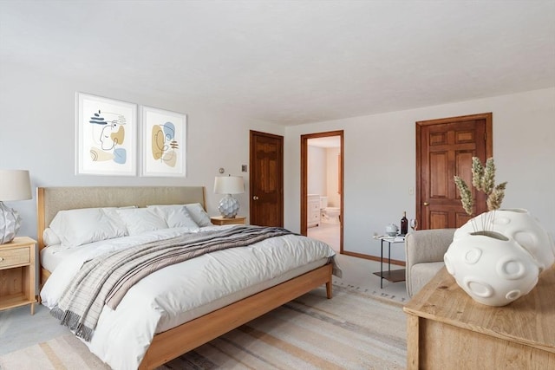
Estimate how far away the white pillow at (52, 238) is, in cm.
303.7
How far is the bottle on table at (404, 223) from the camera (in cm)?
375.8
